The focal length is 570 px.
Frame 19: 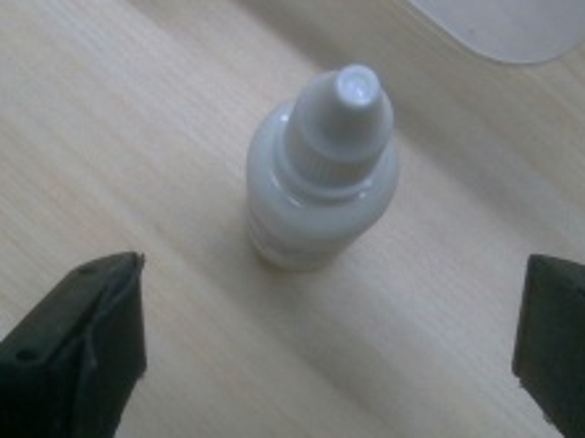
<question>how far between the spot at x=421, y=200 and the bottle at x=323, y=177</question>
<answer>About 7.1 cm</answer>
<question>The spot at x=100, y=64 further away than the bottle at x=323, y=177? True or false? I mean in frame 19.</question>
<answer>True</answer>
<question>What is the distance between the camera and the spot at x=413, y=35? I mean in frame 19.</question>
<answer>About 17.7 cm</answer>
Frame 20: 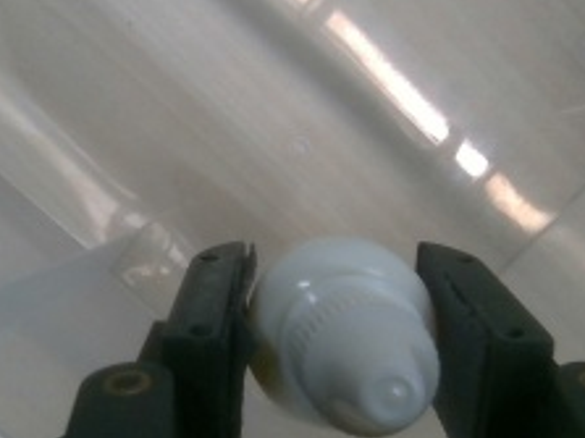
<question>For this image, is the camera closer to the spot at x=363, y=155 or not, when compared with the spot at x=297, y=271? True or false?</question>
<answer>False</answer>
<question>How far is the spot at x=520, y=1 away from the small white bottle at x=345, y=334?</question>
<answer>About 13.8 cm</answer>
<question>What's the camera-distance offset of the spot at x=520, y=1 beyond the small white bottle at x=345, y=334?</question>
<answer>About 9.7 cm</answer>
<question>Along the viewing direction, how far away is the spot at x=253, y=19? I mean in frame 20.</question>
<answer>About 17.2 cm</answer>
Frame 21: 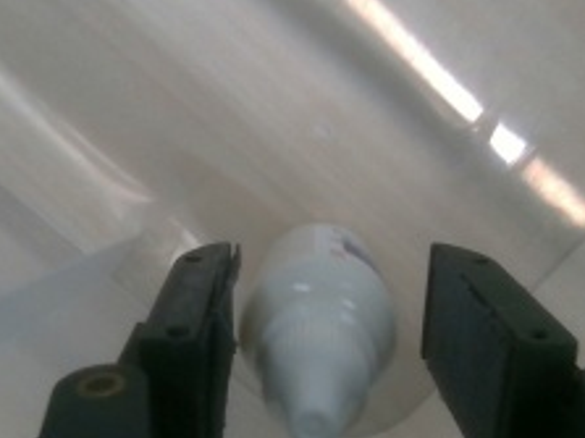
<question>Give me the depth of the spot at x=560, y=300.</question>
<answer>About 15.8 cm</answer>
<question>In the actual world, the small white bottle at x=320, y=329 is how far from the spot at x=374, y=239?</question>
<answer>About 8.3 cm</answer>
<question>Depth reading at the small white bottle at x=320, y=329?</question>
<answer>About 7.7 cm</answer>
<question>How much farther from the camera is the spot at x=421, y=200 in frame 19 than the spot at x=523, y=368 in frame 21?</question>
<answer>9.5 cm</answer>
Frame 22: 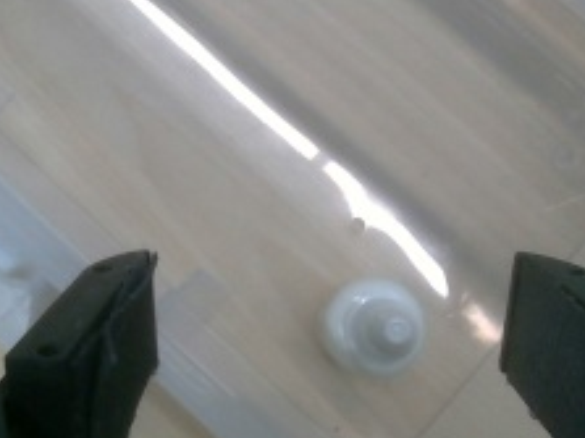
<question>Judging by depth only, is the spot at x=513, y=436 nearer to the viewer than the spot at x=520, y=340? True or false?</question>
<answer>False</answer>
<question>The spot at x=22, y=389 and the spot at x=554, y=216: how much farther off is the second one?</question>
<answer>About 16.8 cm</answer>
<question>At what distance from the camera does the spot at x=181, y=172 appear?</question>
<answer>About 23.2 cm</answer>
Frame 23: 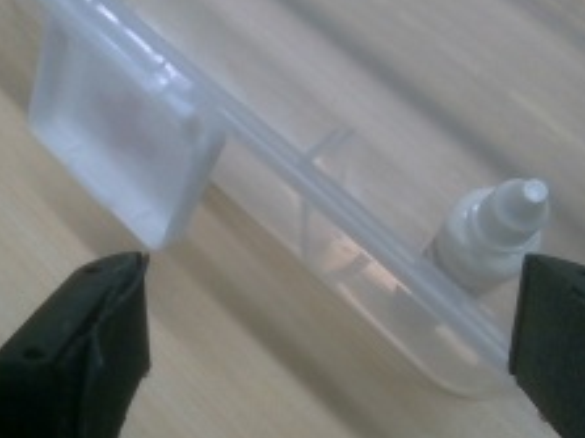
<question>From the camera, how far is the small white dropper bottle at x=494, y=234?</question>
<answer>About 16.6 cm</answer>
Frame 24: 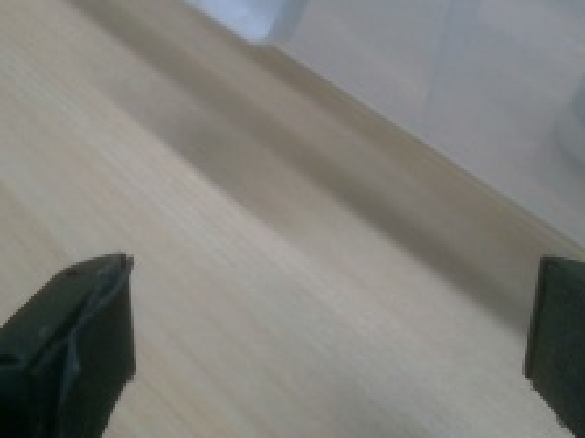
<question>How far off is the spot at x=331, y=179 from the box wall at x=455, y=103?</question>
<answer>About 5.3 cm</answer>
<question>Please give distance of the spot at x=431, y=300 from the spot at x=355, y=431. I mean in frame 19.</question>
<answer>About 4.2 cm</answer>
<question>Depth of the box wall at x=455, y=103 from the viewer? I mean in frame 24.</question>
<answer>About 20.0 cm</answer>
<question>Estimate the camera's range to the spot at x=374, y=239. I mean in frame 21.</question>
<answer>About 15.7 cm</answer>
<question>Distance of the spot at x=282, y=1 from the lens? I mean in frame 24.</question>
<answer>About 14.2 cm</answer>
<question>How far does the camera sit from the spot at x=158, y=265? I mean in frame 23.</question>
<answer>About 23.4 cm</answer>
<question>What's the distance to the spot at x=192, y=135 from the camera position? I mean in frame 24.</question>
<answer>About 19.7 cm</answer>
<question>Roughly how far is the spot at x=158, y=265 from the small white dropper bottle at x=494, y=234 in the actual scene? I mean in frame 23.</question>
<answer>About 13.3 cm</answer>
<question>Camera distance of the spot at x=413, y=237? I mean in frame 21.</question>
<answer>About 15.7 cm</answer>
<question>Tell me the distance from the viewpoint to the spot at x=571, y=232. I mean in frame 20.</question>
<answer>About 18.0 cm</answer>
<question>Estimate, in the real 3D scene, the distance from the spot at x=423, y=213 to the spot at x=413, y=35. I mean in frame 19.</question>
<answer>About 5.5 cm</answer>
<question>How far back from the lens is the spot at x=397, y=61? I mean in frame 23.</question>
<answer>About 26.4 cm</answer>
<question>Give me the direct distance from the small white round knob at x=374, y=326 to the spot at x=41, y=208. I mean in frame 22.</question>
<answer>About 14.2 cm</answer>
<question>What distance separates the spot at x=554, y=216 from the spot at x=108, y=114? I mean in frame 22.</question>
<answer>About 18.7 cm</answer>
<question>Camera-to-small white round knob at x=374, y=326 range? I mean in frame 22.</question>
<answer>About 22.4 cm</answer>
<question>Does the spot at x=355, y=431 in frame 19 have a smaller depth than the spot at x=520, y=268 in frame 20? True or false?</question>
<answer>True</answer>
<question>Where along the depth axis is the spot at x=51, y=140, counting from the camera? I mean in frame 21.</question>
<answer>About 15.6 cm</answer>
